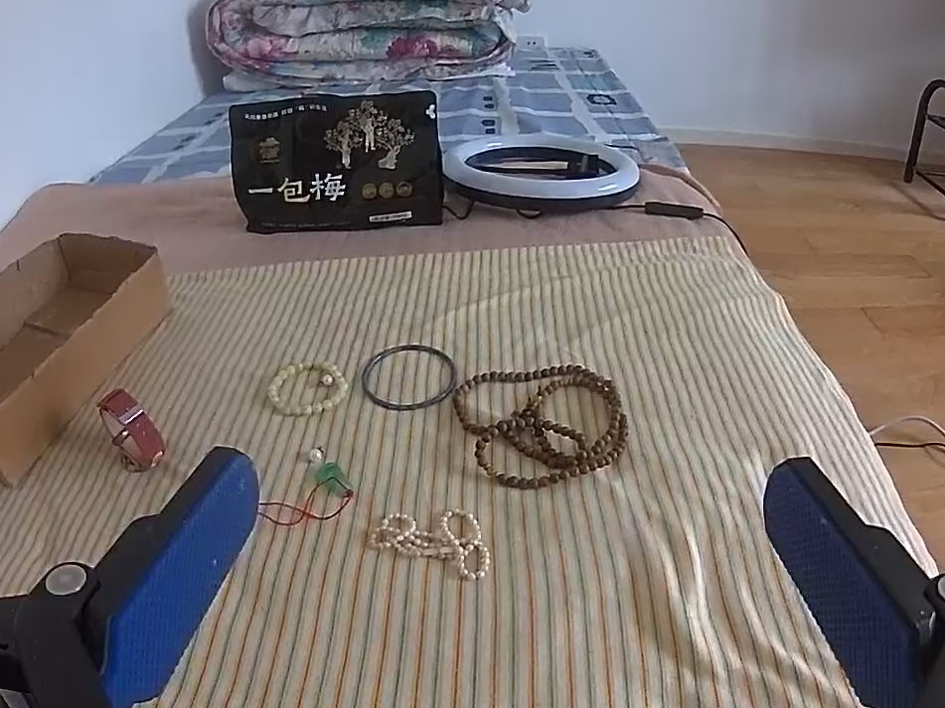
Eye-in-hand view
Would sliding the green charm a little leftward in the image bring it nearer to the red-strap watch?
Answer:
Yes
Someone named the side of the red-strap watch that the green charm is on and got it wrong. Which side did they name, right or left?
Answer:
Left
